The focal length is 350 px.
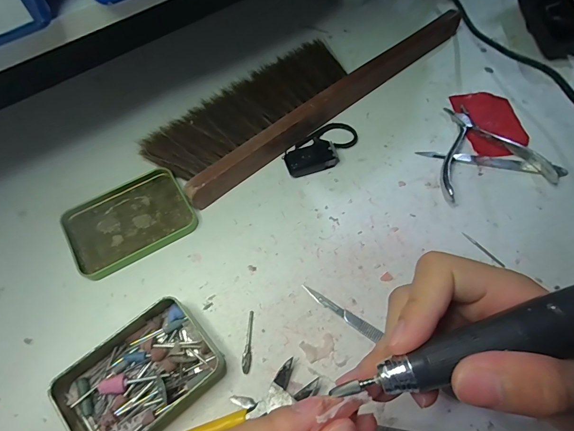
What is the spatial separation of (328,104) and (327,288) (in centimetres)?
17.8

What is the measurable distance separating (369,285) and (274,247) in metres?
0.08

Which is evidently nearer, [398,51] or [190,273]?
[190,273]

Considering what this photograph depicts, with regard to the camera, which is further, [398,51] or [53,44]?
[398,51]

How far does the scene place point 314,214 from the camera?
30.5 centimetres

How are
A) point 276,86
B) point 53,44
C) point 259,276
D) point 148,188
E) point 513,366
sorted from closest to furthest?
point 513,366, point 53,44, point 259,276, point 148,188, point 276,86

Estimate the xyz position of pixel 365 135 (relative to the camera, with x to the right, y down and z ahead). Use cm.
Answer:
(7.7, -7.8, 34.5)

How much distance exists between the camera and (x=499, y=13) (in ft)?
1.45

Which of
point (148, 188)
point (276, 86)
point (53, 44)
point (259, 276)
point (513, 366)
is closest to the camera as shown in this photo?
point (513, 366)

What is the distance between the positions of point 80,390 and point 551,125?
47.6 cm

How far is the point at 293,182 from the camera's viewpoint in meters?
0.32

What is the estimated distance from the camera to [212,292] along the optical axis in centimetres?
27.3

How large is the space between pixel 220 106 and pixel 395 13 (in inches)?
10.68

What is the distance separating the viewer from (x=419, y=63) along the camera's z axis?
0.41m

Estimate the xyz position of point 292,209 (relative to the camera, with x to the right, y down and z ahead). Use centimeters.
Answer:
(0.5, -0.5, 30.8)

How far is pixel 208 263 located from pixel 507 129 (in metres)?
0.31

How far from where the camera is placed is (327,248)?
0.29 meters

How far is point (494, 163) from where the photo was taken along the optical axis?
32.6cm

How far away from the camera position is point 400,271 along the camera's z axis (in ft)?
0.91

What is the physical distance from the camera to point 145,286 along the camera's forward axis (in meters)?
0.28

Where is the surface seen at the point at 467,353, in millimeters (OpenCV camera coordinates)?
(71, 54, 132)

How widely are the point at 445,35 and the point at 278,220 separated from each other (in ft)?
1.01

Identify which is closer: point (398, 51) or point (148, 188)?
point (148, 188)
